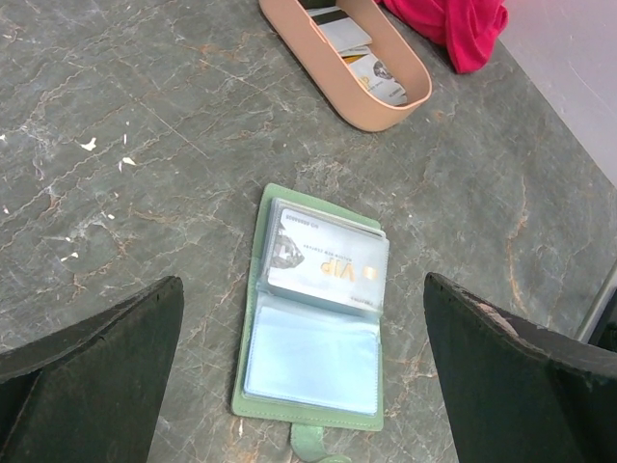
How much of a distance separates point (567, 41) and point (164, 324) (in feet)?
2.239

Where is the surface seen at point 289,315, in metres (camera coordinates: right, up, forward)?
(-0.012, -0.055, 0.273)

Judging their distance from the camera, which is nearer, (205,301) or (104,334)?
(104,334)

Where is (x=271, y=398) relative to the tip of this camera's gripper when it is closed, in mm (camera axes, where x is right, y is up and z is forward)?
(-20, -81, 99)

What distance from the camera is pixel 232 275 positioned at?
0.906 ft

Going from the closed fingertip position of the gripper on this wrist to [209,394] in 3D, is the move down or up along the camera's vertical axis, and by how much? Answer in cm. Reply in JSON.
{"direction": "down", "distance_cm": 7.5}

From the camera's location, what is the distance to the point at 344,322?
0.290 metres

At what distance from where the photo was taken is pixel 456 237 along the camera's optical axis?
39.3 centimetres

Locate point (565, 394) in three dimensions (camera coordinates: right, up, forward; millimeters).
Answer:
(42, -27, 67)

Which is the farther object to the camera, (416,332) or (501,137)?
(501,137)

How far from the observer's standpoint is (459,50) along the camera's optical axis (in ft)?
1.623

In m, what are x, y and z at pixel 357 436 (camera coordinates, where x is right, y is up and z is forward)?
(0.032, -0.134, 0.271)

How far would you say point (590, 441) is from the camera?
6.2cm

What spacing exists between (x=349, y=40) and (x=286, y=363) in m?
0.318

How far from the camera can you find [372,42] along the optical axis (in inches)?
16.92

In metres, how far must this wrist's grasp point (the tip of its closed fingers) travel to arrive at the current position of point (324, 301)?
0.140

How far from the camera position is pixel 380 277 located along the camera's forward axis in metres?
0.307

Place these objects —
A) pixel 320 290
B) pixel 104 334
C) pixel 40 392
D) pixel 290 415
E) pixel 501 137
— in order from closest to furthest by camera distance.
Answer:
pixel 40 392
pixel 104 334
pixel 290 415
pixel 320 290
pixel 501 137

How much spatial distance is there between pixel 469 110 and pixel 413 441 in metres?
0.380

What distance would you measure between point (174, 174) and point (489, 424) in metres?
0.248

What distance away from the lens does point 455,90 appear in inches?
19.78

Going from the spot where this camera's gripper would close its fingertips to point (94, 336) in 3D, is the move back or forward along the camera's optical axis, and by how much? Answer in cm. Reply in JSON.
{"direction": "back", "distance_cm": 5.9}

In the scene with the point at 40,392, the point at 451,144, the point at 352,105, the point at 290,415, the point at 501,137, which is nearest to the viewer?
the point at 40,392

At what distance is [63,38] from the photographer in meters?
0.289

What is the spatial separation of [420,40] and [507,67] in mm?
170

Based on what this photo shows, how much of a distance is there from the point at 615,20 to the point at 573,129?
0.147 meters

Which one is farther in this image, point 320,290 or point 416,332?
point 416,332
